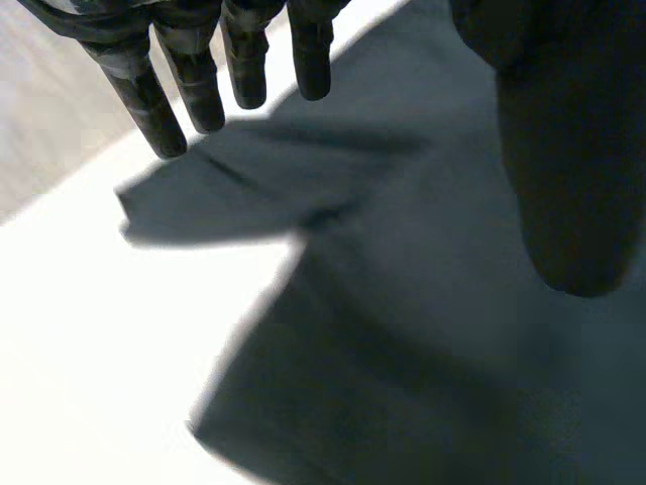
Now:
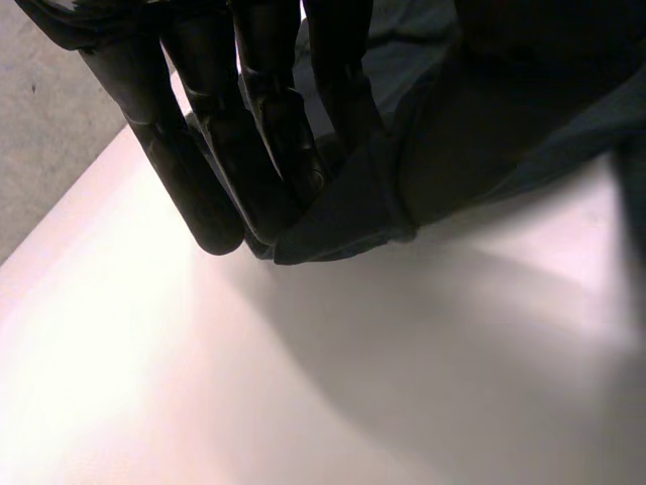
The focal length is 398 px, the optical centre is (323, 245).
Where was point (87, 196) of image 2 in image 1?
[37, 219]
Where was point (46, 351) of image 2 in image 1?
out of view
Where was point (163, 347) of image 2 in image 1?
[61, 335]
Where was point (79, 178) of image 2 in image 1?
[34, 203]
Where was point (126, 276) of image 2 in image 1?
[50, 285]
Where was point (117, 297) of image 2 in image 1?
[39, 299]
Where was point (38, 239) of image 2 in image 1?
out of view
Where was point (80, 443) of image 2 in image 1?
out of view
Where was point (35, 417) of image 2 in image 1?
out of view
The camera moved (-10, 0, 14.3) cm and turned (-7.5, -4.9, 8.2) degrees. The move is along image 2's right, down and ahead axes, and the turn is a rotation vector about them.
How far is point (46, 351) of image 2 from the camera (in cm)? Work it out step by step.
Match in image 1: out of view, so can't triangulate
Estimated depth ≈ 33.6 cm
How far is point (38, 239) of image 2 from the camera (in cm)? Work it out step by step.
Match in image 1: out of view, so can't triangulate
Estimated depth ≈ 48.1 cm
